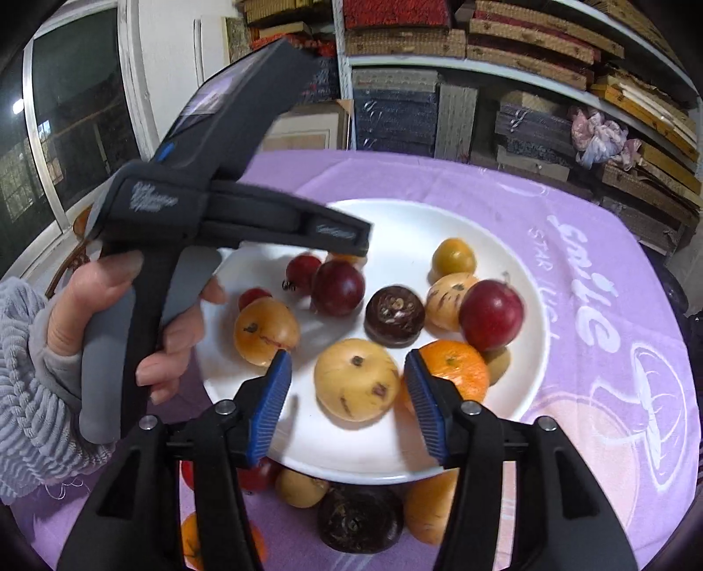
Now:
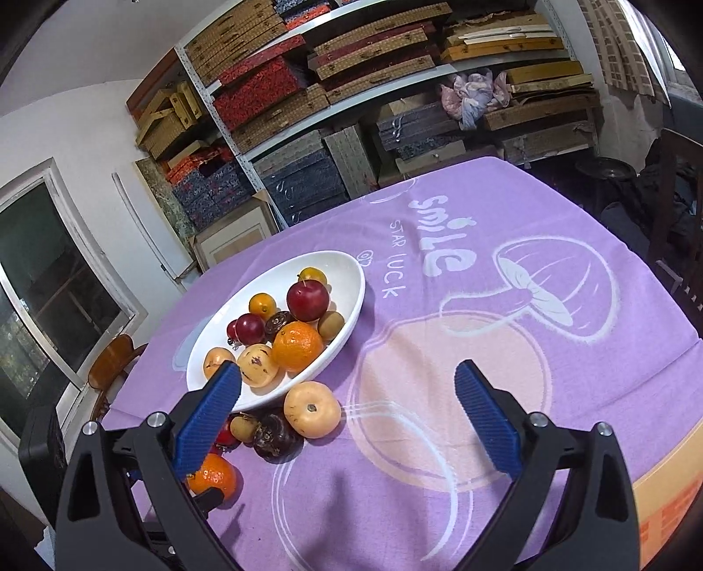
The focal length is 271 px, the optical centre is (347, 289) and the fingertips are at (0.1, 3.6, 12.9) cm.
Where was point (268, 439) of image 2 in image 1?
[355, 530]
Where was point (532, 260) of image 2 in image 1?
[654, 380]
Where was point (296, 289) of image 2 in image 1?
[492, 295]
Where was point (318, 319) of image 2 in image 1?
[488, 353]
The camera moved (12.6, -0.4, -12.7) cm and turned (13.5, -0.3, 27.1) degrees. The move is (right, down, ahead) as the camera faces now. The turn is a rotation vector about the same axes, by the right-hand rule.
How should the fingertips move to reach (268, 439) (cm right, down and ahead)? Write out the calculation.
In image 1: (355, 530)
Lens distortion: too large to triangulate
Depth ≈ 18.9 cm
Right of the camera ≈ -6.4 cm
Down from the camera ≈ 12.2 cm
Offset = (right, down, depth) − fingertips = (-6.4, 12.2, 18.9) − (0.1, 3.6, 12.9) = (-6.5, 8.6, 6.0) cm
Between the fingers? no
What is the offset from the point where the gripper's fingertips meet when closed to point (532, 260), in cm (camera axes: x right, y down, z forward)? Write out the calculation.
In image 1: (654, 380)
Lens distortion: too large to triangulate
Depth ≈ 23.3 cm
Right of the camera ≈ 19.4 cm
Down from the camera ≈ -3.0 cm
Offset = (right, down, depth) − fingertips = (19.4, -3.0, 23.3) − (0.1, 3.6, 12.9) = (19.3, -6.6, 10.4) cm
Between the fingers? no
